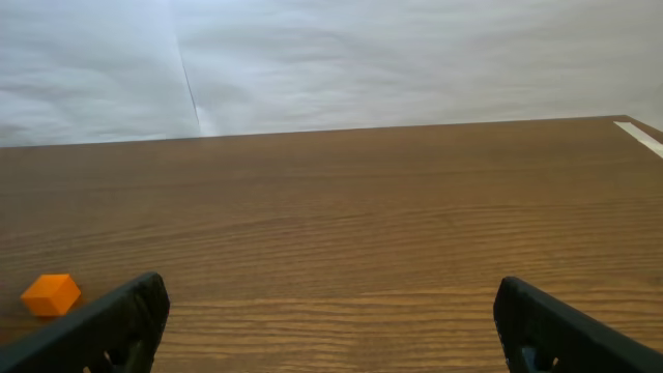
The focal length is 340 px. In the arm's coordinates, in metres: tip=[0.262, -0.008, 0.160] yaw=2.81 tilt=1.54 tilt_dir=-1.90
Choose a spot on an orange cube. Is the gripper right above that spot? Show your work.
Orange cube: at (52, 294)
Where the gripper would land: below the image
Gap right in the image ≈ -0.255 m
Gap up in the image ≈ 0.135 m
Image right, in the arm's axes = (cos(yaw), sin(yaw)) = (cos(2.81), sin(2.81)) = (-0.946, 0.326)
Image up, in the arm's axes = (-sin(yaw), cos(yaw)) = (-0.326, -0.946)
Move = gap right × image right + gap up × image up = -0.255 × (-0.946, 0.326) + 0.135 × (-0.326, -0.946) = (0.197, -0.211) m
Target = tip + move = (0.262, -0.008) + (0.197, -0.211) = (0.459, -0.219) m
Distance to move = √(0.197² + (-0.211)²) = 0.289 m
Lined up (within 0.02 m)? 0.289 ≥ 0.02, so no
